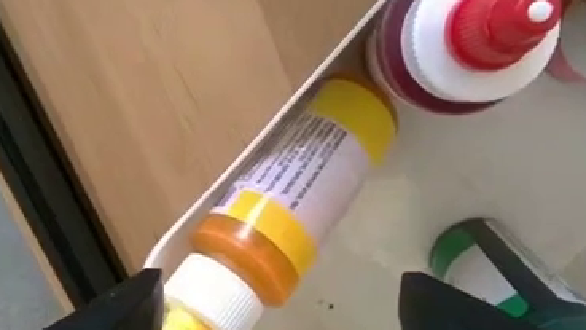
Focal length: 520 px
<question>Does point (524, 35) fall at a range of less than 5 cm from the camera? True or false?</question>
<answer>False.</answer>
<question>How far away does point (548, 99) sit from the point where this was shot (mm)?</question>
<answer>About 203 mm.</answer>
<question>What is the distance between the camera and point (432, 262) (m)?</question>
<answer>About 0.210 m.</answer>
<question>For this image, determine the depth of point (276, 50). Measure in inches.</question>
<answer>About 7.9 in.</answer>
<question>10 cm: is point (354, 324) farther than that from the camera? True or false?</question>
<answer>True.</answer>
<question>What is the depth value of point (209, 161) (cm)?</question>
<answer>About 20.9 cm.</answer>
